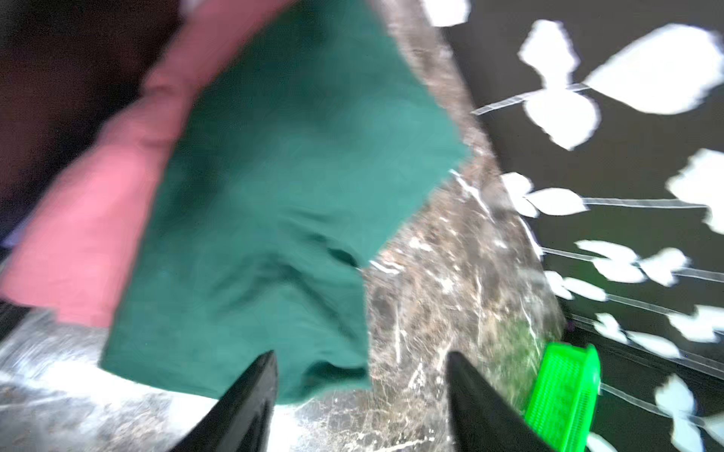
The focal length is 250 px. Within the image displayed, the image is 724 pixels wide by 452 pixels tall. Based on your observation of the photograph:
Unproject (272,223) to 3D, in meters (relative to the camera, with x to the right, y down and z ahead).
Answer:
(-0.055, 0.002, 0.167)

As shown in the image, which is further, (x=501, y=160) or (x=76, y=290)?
(x=501, y=160)

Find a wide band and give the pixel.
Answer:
(98, 234)

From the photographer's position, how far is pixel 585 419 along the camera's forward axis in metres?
0.76

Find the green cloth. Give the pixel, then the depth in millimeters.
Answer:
[293, 196], 166 millimeters

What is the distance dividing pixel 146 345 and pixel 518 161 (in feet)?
1.89

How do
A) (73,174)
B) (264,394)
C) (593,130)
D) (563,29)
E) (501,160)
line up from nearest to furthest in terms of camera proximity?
(264,394)
(73,174)
(563,29)
(593,130)
(501,160)

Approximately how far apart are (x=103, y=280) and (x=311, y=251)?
0.396 feet

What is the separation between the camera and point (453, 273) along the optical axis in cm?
43.4

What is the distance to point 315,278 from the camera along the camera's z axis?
192mm

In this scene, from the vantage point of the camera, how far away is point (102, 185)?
132mm

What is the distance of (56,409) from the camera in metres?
0.17

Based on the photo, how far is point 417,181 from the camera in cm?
20.2

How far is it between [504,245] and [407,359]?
0.31 m

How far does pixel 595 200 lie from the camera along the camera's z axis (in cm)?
46.3

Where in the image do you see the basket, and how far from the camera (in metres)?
(564, 390), 0.671 metres

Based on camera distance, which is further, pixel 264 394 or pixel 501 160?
pixel 501 160

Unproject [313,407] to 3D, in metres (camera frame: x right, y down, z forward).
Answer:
(-0.051, 0.207, 0.297)

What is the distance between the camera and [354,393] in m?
0.33

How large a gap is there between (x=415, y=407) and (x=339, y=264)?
1.144 ft
